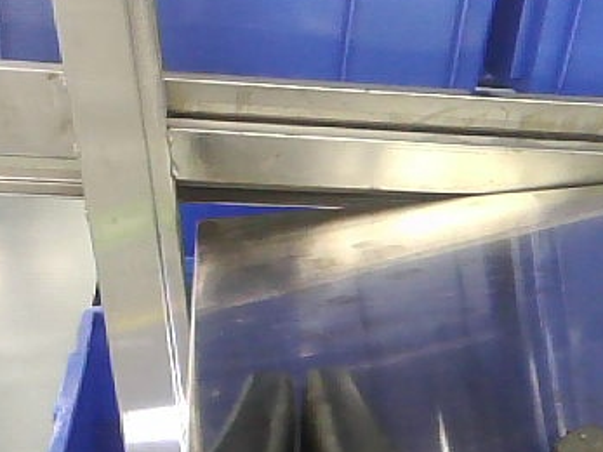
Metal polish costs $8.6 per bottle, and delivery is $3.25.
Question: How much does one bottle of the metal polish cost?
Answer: $8.6 per bottle

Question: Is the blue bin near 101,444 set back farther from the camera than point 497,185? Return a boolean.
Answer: true

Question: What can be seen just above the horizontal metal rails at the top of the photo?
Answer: Blue plastic bins

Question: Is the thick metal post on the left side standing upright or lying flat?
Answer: The metal post is standing upright.

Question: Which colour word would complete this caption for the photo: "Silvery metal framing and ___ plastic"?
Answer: Blue

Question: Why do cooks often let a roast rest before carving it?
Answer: Resting helps the meat hold on to its juices when it is cut.

